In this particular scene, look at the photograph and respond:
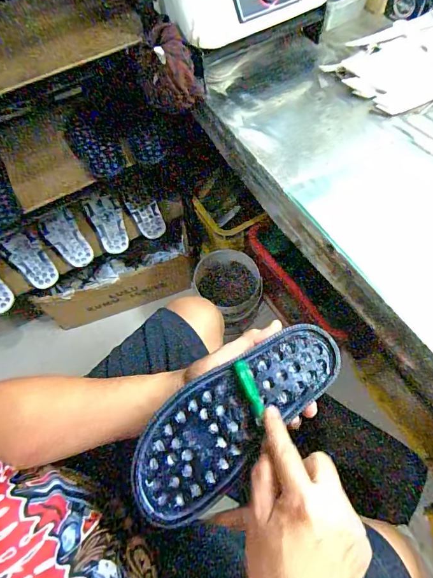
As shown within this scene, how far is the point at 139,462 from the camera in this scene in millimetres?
369

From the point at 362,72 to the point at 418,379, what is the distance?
0.507 meters

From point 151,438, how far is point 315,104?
57.1cm

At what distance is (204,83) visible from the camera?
0.625 metres

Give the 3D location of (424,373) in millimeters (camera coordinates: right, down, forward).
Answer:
(249, 101, 438)

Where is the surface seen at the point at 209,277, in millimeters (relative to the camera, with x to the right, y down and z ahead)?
(-18, -34, 1022)

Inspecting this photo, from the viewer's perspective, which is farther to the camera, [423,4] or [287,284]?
[287,284]

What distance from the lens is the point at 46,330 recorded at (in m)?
1.136

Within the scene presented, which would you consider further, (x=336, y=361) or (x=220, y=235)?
(x=220, y=235)

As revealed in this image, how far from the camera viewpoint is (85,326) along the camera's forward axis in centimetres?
114.9

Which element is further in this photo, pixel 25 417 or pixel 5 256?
pixel 5 256

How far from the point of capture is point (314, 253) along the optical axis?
54.2cm

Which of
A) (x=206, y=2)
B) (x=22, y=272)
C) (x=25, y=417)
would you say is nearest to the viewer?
(x=25, y=417)

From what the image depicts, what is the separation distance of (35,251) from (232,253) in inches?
20.15

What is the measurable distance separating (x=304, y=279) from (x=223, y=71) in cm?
52.5

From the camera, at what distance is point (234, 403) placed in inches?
15.51

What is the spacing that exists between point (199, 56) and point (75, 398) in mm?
547

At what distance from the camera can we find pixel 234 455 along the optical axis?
0.378 metres

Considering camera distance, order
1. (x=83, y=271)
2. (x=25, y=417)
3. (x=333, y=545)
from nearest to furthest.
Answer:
(x=333, y=545) → (x=25, y=417) → (x=83, y=271)

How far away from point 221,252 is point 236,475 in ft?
2.289

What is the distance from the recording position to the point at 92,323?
1.150 meters

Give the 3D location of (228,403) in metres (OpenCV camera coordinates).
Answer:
(0.014, 0.120, 0.394)

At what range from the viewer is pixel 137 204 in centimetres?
101.3
